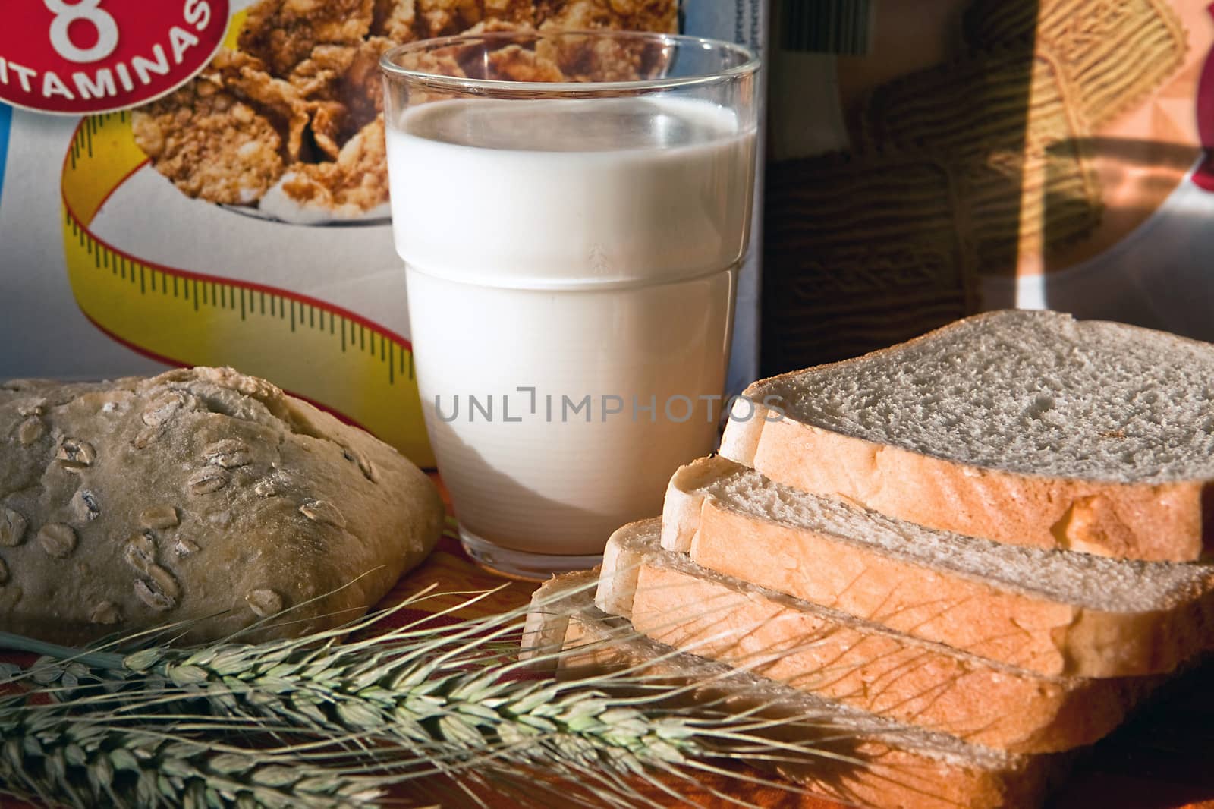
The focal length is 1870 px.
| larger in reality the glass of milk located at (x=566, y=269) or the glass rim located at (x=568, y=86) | the glass of milk |
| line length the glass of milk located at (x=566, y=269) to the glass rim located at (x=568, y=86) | 4.0 cm |
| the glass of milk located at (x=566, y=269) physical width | 7.3 cm |
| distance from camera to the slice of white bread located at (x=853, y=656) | 35.2 cm |
